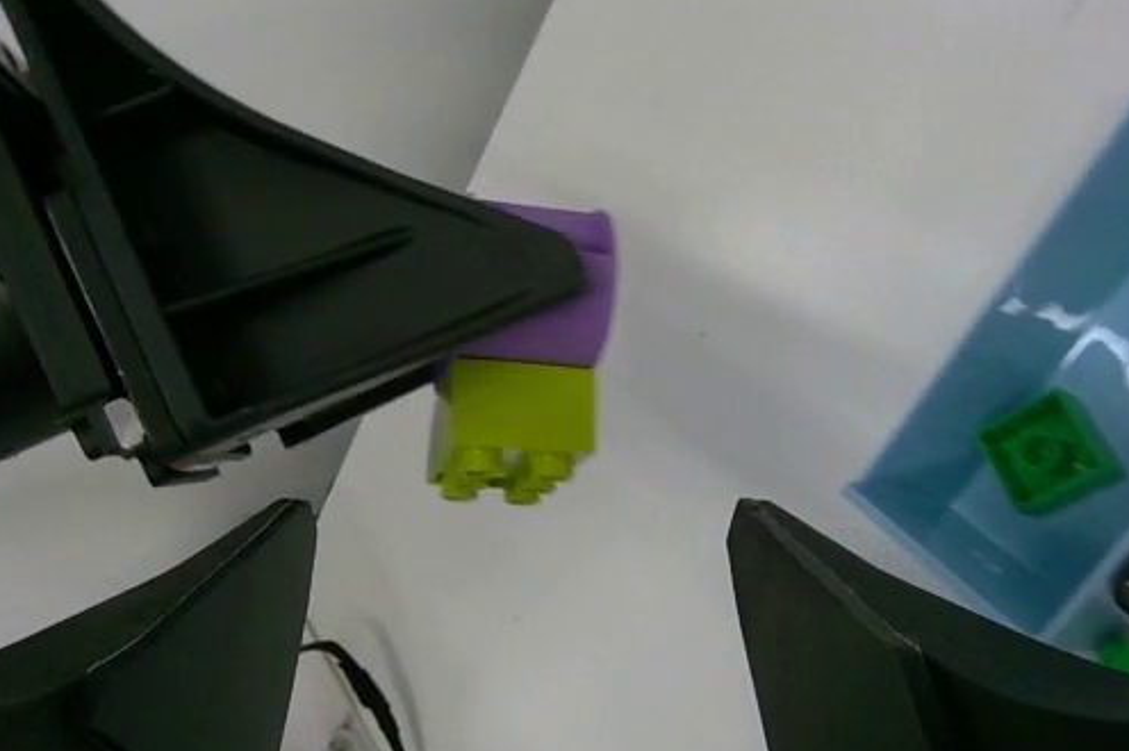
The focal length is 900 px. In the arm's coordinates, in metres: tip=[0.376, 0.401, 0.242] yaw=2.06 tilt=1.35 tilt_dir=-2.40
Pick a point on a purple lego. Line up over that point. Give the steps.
Purple lego: pixel (567, 324)
Where the gripper would land: (1056, 630)
Gap right in the picture ≈ -0.010 m
Gap up in the picture ≈ 0.047 m
Picture right, in the arm's axes = (cos(yaw), sin(yaw)) = (cos(2.06), sin(2.06)) = (-0.470, 0.883)
Picture up, in the arm's axes = (-sin(yaw), cos(yaw)) = (-0.883, -0.470)
Move = gap right × picture right + gap up × picture up = -0.010 × (-0.470, 0.883) + 0.047 × (-0.883, -0.470) = (-0.037, -0.031) m
New position = tip + move = (0.376, 0.401) + (-0.037, -0.031) = (0.339, 0.370) m
Length of the move = √((-0.037)² + (-0.031)²) = 0.048 m
Already lined up (within 0.02 m)? 0.048 ≥ 0.02, so no
